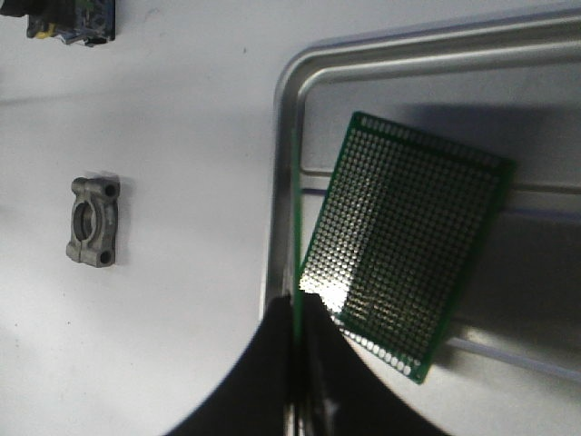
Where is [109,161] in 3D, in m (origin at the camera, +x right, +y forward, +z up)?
(-0.110, 0.278, 0.029)

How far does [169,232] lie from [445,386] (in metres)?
0.156

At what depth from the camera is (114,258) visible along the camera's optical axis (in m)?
0.275

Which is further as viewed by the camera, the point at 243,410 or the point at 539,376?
the point at 539,376

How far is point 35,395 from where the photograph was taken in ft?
1.134

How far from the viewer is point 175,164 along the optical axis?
0.779 feet

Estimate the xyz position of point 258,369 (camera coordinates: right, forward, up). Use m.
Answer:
(-0.005, 0.080, -0.029)

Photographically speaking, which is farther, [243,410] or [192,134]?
[192,134]

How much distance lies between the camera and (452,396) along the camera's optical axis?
0.478ft

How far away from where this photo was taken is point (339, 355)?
83 mm

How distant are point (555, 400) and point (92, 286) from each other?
0.262 metres

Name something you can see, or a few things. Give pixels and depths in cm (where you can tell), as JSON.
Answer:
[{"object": "board", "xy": [298, 218]}, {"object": "tray", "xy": [282, 164], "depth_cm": 18.3}]

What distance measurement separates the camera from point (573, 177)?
0.125m

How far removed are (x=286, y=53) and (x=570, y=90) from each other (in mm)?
108

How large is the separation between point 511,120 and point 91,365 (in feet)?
0.926

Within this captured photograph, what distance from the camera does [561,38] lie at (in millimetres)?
125

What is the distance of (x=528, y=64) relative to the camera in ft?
0.430

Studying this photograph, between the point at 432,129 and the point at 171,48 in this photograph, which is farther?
the point at 171,48
